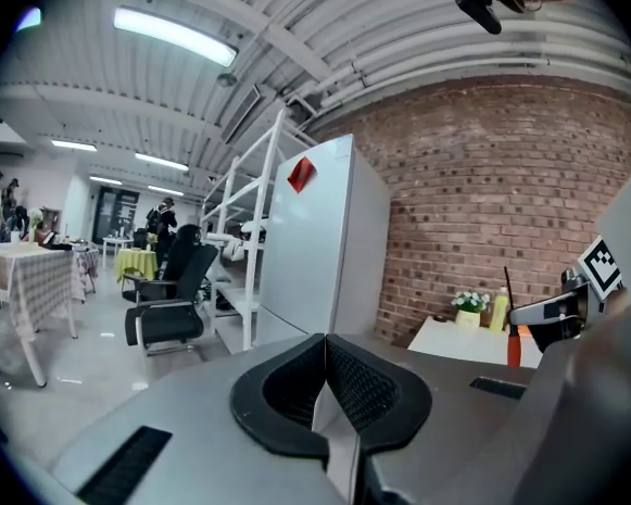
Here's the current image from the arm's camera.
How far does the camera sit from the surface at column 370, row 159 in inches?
approx. 46.2 inches
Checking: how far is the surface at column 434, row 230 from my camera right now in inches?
approx. 32.9 inches
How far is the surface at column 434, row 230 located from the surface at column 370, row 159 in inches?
approx. 29.8 inches
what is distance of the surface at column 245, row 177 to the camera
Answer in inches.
approx. 70.7 inches
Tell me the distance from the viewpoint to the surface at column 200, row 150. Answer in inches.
approx. 104.4 inches
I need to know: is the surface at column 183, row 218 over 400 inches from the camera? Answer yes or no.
no
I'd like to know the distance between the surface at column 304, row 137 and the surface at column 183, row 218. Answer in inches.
approx. 198.9 inches
